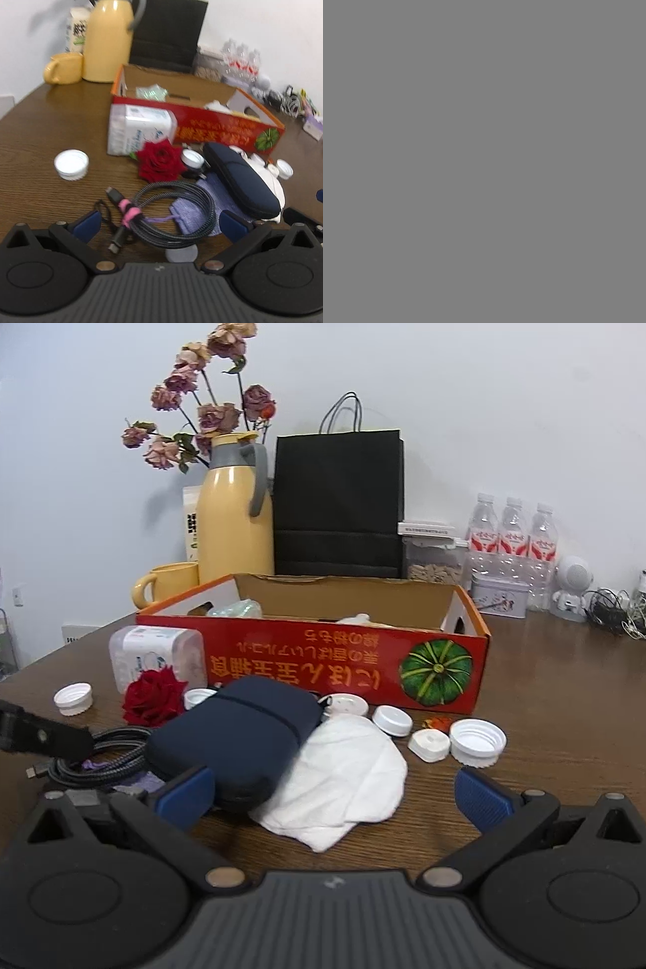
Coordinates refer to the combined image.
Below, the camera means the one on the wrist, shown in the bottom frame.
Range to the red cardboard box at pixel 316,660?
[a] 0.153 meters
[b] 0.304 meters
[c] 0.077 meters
b
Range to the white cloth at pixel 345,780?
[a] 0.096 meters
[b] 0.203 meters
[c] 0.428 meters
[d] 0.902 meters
b
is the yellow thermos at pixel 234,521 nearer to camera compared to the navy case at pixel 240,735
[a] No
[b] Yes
a
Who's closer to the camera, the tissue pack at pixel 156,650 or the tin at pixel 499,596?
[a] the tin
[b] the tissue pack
b
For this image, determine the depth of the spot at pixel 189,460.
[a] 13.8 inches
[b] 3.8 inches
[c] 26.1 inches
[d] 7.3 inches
c
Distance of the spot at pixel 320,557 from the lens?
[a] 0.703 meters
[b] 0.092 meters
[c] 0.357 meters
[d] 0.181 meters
a
